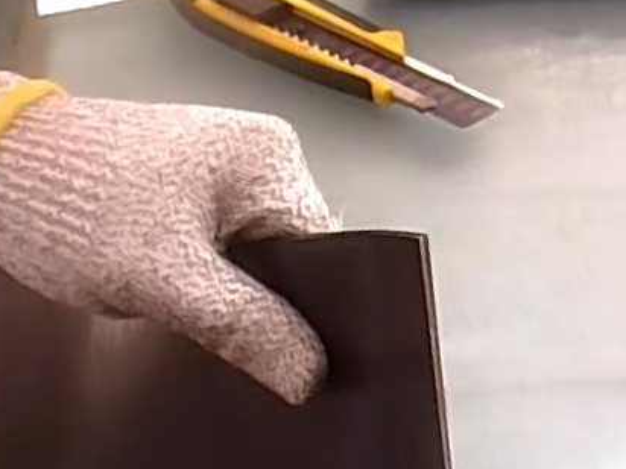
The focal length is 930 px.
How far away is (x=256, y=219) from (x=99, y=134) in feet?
0.15

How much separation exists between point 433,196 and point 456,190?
0.033 feet

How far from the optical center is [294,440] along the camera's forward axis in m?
0.51

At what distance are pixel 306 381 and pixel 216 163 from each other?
65mm

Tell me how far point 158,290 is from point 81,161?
40mm

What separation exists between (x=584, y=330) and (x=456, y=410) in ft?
0.20

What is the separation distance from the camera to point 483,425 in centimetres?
35.9

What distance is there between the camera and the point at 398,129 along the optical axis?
40.3cm

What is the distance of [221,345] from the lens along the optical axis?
267 mm

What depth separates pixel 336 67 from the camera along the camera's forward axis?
400mm

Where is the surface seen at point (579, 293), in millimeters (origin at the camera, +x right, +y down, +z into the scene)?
(108, 24, 364)

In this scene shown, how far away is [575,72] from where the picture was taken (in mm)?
397

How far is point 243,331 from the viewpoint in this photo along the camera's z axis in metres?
0.27

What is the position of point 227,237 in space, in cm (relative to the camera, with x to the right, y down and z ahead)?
(-2.3, 0.1, 26.9)

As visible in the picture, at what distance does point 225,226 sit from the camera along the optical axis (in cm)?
26.7

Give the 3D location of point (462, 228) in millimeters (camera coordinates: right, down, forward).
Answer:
(63, -2, 385)

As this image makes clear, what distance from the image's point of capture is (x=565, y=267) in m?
0.37
